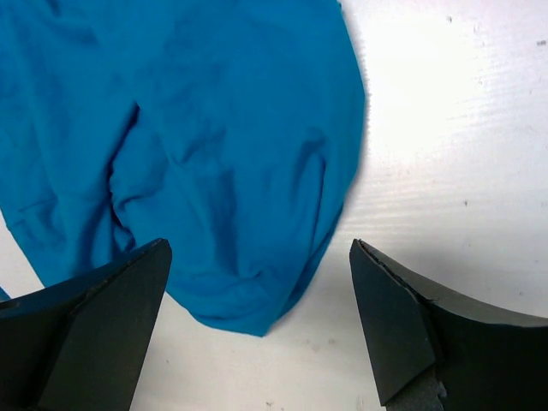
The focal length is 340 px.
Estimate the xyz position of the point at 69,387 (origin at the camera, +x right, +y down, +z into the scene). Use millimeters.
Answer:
(-48, 41, 77)

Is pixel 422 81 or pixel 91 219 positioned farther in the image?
pixel 91 219

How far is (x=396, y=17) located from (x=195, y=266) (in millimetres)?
224

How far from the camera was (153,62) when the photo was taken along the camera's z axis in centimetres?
27.0

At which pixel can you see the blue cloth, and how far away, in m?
(214, 163), 0.264 m

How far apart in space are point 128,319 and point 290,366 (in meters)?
0.200

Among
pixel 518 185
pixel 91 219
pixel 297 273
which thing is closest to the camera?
pixel 518 185

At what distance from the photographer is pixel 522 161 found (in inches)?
7.77

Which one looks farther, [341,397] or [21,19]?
[21,19]

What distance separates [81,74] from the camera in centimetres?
29.0

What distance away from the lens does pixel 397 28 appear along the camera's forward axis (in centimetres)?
21.4

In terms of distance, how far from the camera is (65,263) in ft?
1.035

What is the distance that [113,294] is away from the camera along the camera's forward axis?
3.82 inches

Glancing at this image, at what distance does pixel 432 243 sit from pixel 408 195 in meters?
0.036

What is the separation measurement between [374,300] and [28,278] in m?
0.432

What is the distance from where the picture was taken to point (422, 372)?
0.080 metres

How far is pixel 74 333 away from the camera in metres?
0.078

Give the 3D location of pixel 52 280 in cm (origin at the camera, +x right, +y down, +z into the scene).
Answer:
(-24.5, 7.7, 36.7)
